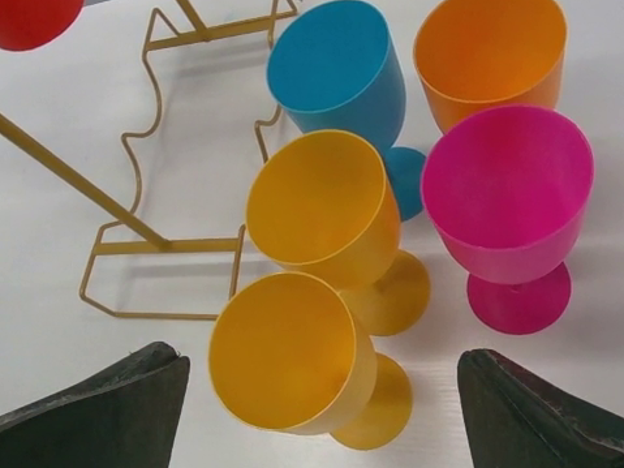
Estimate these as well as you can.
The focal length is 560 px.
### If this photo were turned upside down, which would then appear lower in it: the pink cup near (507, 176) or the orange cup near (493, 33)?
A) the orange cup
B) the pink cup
A)

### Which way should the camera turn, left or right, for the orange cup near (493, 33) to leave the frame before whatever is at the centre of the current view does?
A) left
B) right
A)

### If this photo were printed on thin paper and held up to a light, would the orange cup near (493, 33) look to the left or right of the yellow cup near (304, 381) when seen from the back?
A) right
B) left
B)

